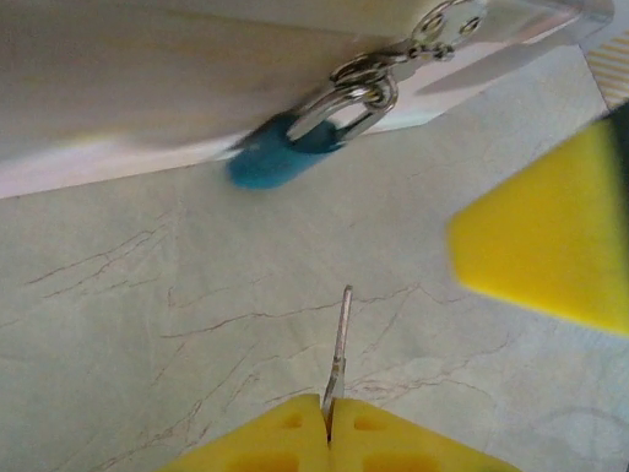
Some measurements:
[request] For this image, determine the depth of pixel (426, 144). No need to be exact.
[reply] 223 millimetres
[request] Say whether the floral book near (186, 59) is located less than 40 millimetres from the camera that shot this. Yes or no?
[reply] No
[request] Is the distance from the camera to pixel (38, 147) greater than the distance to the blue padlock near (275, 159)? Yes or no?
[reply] No
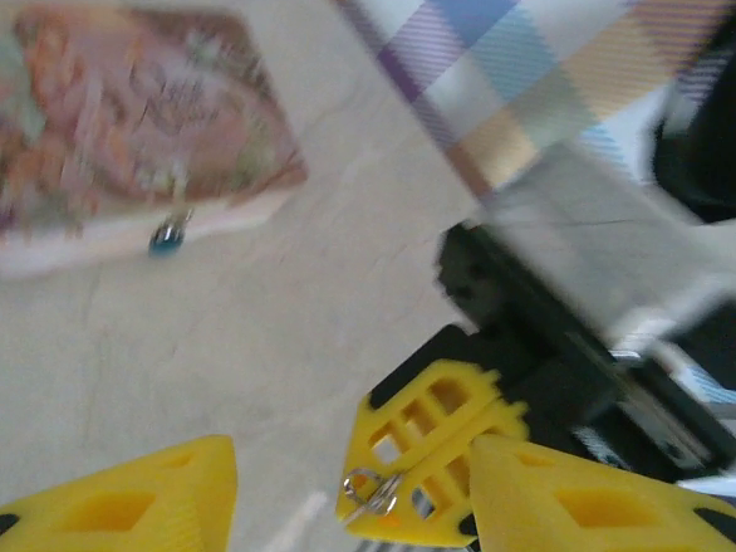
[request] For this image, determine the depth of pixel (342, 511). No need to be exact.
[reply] 147 millimetres
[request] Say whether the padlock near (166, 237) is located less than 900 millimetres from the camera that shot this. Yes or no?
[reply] Yes
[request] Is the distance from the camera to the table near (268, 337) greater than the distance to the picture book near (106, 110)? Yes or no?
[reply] Yes
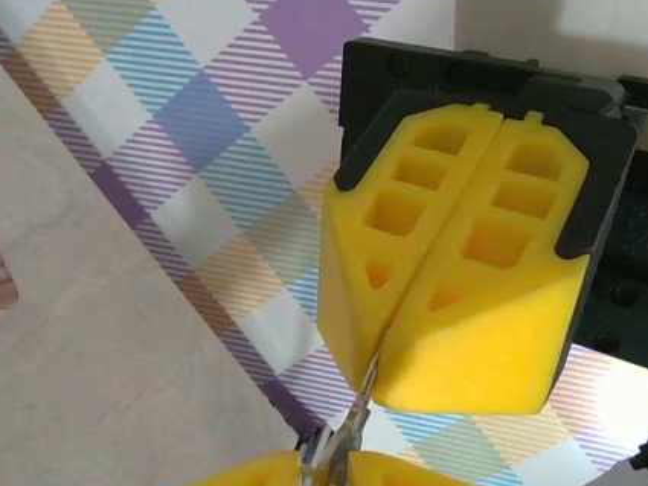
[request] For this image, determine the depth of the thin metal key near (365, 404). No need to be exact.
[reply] 96 millimetres
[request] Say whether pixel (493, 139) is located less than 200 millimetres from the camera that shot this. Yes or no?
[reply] Yes
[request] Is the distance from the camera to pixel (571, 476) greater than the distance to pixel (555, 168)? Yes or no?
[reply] Yes
